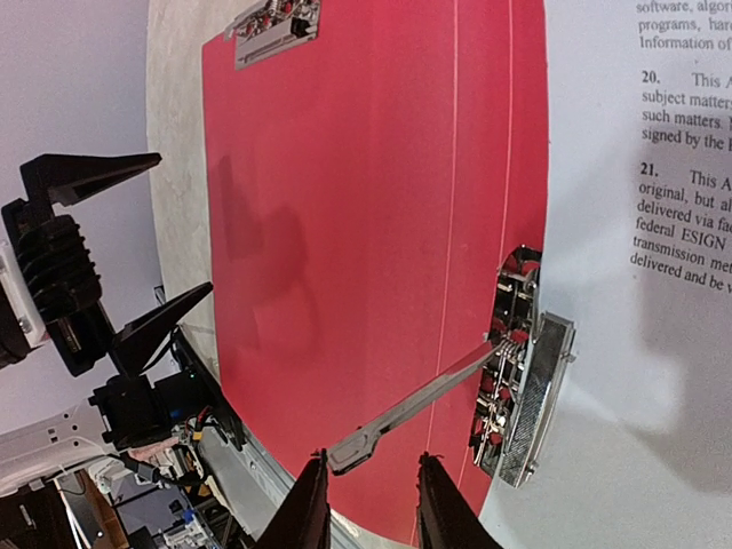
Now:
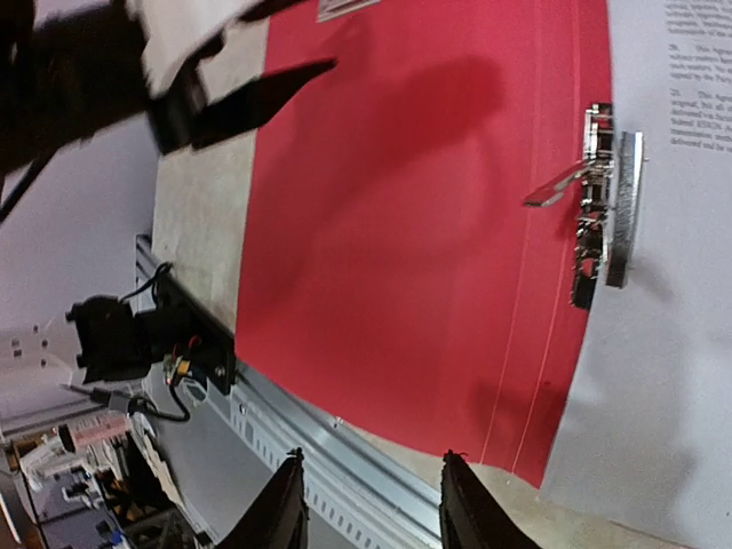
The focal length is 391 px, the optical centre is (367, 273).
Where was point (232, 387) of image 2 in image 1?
[243, 445]
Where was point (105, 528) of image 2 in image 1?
[178, 507]
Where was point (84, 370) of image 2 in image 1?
[110, 444]
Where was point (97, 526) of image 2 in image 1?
[170, 505]
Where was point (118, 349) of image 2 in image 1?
[138, 426]
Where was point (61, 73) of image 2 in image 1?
moved
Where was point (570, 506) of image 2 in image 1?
out of view
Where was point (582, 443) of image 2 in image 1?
out of view
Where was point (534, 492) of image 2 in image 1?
out of view
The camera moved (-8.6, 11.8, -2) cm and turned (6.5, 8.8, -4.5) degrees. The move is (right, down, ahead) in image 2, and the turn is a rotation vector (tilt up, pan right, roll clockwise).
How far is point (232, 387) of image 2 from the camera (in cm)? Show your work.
In image 1: (243, 445)
Lens distortion: too large to triangulate
Depth by eye: about 39.5 cm
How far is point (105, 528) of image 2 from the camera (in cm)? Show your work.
In image 1: (178, 507)
Lens distortion: too large to triangulate
Depth by eye: about 255.5 cm
